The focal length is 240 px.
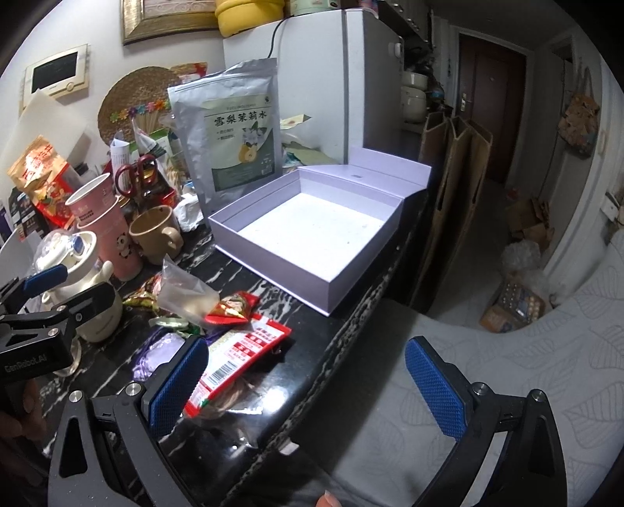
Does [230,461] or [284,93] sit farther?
[284,93]

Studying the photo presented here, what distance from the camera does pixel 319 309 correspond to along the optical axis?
284 millimetres

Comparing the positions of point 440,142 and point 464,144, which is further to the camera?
point 440,142

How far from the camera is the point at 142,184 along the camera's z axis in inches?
12.22

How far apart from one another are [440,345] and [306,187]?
48.2 cm

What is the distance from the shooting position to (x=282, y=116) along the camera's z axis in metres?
0.642

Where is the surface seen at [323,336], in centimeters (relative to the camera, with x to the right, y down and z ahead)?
(1.8, 7.9, 26.2)

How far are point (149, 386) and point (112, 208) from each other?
1.079 ft

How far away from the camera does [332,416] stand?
414mm

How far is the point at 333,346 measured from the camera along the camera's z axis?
253 millimetres

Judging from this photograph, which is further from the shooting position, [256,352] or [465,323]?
[465,323]

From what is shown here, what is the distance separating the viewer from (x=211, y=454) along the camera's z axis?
0.165 meters

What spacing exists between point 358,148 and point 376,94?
0.182 m

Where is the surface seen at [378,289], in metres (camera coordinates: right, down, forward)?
(0.096, 0.031, 0.313)

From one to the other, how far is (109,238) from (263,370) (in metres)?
0.299

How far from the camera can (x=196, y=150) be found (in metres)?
0.327

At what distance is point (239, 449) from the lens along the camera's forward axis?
0.565 feet

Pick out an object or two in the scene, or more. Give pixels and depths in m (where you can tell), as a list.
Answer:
- bed cover (507, 390)
- open lavender box (273, 254): 0.276 m
- clear bag (187, 293)
- small red packet (230, 308): 0.243 m
